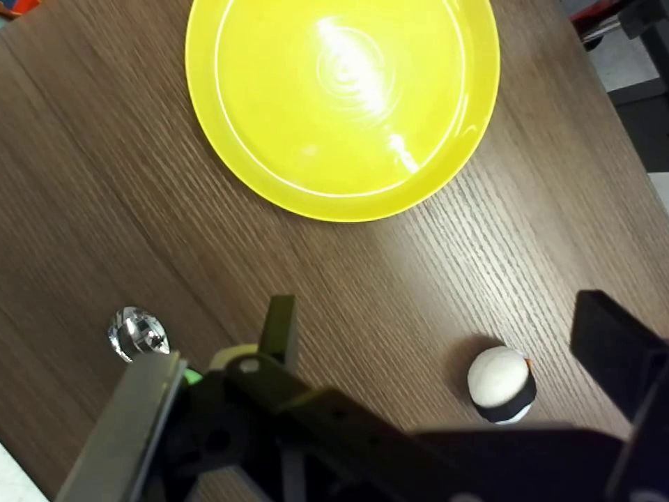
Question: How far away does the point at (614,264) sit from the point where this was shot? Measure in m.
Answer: 0.361 m

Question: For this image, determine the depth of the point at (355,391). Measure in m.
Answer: 0.350 m

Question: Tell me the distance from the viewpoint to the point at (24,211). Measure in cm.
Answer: 31.2 cm

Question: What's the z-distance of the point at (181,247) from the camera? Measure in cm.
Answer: 32.4 cm

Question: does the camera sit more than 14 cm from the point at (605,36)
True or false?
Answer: True

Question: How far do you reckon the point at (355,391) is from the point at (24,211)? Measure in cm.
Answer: 23.6 cm

